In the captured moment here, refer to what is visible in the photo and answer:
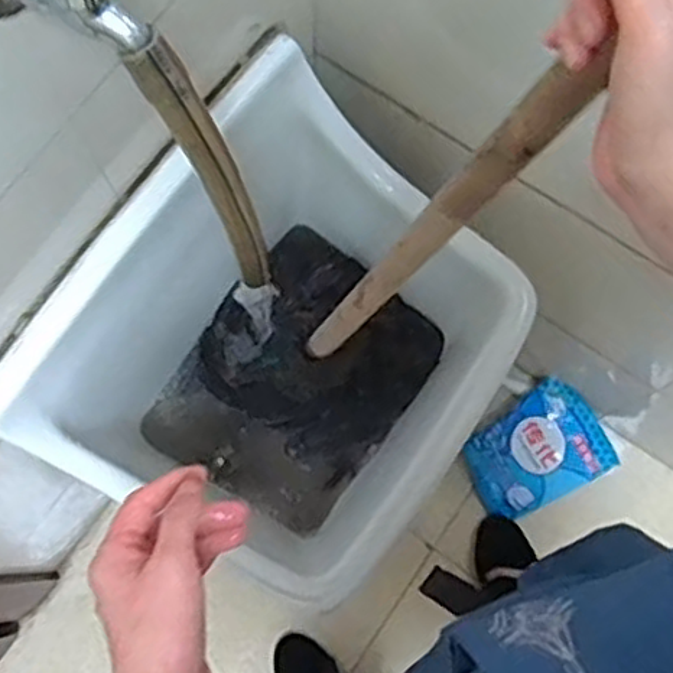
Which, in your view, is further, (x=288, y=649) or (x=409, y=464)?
(x=288, y=649)

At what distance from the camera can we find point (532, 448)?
1323 millimetres

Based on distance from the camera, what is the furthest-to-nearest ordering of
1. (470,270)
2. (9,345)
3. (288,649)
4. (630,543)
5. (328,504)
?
1. (288,649)
2. (328,504)
3. (470,270)
4. (9,345)
5. (630,543)

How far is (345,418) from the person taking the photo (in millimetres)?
1001

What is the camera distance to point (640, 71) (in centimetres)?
32.2

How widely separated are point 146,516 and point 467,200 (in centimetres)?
25.8

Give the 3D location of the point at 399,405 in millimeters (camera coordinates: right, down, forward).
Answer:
(72, 77, 1000)

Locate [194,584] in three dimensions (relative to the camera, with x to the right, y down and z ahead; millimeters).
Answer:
(-70, 121, 431)

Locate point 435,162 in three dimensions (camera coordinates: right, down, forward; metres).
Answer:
(0.106, -0.188, 0.927)

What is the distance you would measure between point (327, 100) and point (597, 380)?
27.56 inches

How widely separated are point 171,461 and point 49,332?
1.001 ft

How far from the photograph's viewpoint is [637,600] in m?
0.26

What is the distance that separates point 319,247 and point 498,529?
0.55 metres

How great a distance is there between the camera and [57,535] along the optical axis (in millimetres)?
1263

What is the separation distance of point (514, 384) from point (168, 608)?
1.00 m

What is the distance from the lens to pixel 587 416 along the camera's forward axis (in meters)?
1.34

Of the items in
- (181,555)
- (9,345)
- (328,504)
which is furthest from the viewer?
(328,504)

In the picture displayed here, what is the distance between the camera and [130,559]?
1.475 feet

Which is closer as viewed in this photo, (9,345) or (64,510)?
(9,345)

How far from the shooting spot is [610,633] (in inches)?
9.93

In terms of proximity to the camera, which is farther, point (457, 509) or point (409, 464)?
point (457, 509)

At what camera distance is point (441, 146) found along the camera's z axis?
2.978ft

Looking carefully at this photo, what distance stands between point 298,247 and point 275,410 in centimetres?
19.7
